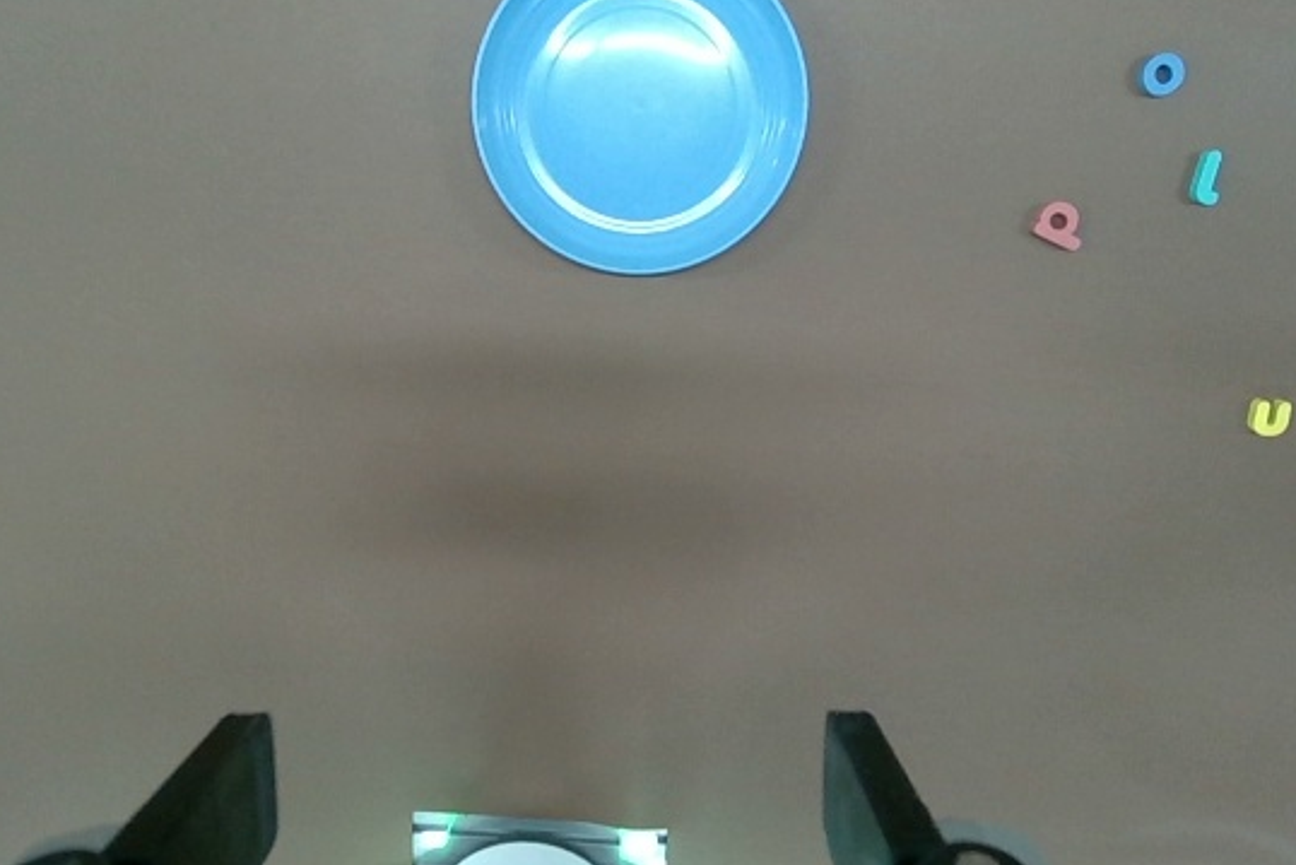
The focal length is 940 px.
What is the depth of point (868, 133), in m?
0.575
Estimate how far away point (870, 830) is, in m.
0.121
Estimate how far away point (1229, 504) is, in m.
0.639
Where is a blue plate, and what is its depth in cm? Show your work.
Pixel: (639, 90)
Opposite edges: (473, 101), (808, 101)
Size in the image = 808 - 473 = 335 px
Real size: about 19.7 cm
Depth = focal length * real size / size in the image = 940 * 19.7 / 335 = 55.3 cm
